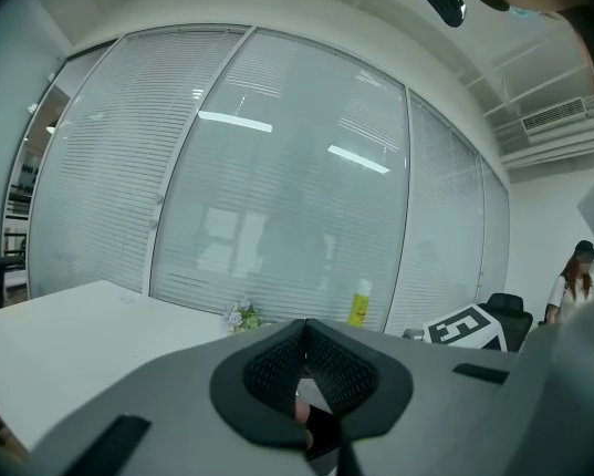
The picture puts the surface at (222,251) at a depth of 58cm.
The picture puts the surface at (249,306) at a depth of 52cm.
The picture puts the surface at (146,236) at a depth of 50cm.
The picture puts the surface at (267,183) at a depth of 62cm.
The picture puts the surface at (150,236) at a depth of 50cm.
